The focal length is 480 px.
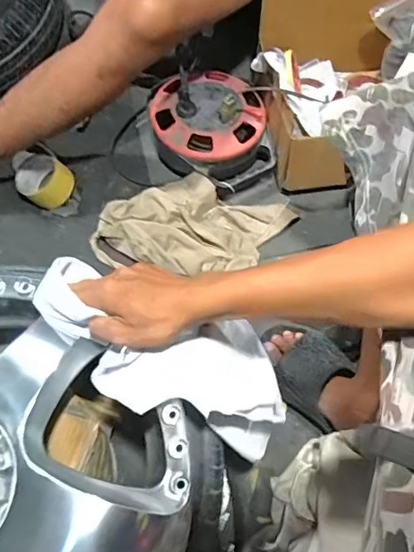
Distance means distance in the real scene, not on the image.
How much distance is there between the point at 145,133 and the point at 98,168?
0.118 metres

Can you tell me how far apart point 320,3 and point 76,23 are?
0.541 metres

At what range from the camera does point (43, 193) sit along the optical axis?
34.72 inches

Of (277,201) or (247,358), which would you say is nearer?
(247,358)

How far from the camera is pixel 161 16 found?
2.151 feet

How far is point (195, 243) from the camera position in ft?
2.677

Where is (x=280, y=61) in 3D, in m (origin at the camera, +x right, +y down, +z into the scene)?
(0.127, -0.357, 0.804)

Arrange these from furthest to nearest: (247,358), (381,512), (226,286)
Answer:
(247,358)
(226,286)
(381,512)

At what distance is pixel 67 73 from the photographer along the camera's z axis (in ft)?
2.361

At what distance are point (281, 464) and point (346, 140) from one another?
1.485ft

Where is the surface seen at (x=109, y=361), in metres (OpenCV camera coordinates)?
(-0.092, 0.084, 0.480)

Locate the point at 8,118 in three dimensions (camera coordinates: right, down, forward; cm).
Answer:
(-29.5, -23.6, 76.9)

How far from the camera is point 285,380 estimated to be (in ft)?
2.286

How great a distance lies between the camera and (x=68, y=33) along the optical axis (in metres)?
1.074

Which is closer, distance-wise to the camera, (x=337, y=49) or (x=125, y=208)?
(x=125, y=208)

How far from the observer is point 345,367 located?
2.228ft

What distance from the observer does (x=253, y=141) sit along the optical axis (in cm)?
86.2

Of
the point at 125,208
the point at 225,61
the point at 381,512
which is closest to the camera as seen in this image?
the point at 381,512

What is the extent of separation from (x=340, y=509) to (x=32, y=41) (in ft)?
3.166

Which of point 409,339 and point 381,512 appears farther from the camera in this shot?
point 409,339

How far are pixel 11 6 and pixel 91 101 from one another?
351mm

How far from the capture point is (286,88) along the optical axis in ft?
2.544

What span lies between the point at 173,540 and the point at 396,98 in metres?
0.529
